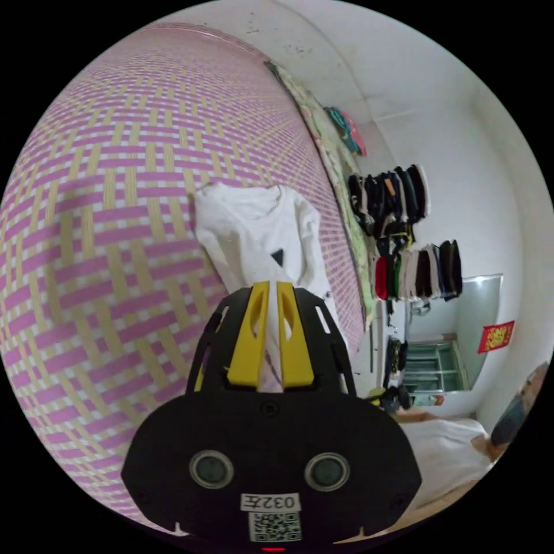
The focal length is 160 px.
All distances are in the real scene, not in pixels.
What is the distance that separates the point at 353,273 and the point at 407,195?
0.601 m

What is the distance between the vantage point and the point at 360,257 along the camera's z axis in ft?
2.641

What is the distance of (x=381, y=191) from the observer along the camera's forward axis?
71.7cm

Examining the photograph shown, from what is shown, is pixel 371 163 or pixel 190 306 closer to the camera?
pixel 190 306

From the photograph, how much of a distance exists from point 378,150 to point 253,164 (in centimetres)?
231.4

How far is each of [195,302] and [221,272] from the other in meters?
0.054

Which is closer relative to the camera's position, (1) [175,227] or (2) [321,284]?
(1) [175,227]

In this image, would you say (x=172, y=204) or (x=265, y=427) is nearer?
(x=265, y=427)

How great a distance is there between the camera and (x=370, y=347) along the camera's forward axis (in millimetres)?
2040

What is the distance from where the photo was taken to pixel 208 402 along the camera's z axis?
1.80 inches

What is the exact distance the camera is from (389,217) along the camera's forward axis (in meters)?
0.810

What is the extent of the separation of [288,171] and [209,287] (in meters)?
0.410

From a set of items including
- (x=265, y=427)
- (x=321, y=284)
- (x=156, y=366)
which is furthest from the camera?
(x=321, y=284)

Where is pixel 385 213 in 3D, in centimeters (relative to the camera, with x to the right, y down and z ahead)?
(63.7, -40.7, 79.1)

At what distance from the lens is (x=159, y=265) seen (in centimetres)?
15.5

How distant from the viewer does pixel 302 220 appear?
398 mm

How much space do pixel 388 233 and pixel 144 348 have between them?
1418mm

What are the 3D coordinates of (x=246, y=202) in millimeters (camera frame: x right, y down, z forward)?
(-56, -141, 268)

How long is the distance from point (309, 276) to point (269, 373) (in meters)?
0.232

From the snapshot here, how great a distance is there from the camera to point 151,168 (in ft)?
0.485

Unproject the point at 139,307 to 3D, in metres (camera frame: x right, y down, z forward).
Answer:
(-0.145, 0.027, 0.132)

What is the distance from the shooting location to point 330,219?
612 mm

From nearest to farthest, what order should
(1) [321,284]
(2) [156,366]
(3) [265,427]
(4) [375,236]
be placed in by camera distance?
(3) [265,427]
(2) [156,366]
(1) [321,284]
(4) [375,236]
